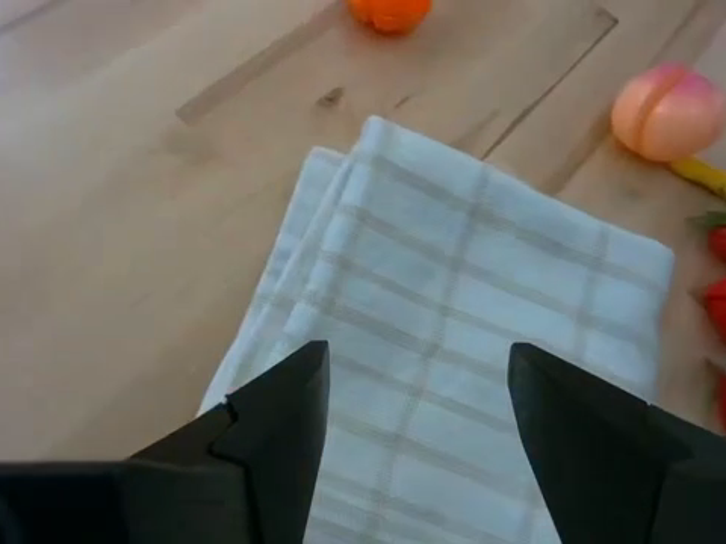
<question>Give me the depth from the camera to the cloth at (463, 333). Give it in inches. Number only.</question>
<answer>8.2</answer>
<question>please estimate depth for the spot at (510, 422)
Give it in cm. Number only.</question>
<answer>20.2</answer>
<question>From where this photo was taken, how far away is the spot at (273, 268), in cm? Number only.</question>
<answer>21.7</answer>
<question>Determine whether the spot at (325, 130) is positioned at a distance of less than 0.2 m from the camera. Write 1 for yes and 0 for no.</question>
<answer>0</answer>
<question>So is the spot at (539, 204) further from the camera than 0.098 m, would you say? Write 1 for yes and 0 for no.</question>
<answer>1</answer>
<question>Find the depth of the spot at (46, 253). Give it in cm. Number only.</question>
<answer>22.1</answer>
